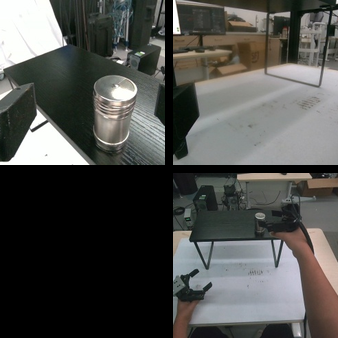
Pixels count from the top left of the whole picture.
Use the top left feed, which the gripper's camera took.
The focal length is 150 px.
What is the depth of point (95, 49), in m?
2.07
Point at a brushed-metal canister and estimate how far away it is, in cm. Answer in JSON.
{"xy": [114, 112], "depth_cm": 13.3}
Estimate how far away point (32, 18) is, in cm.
172.3
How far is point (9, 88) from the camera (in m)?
1.76
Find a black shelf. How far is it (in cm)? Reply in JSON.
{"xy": [73, 82], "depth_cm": 28.6}
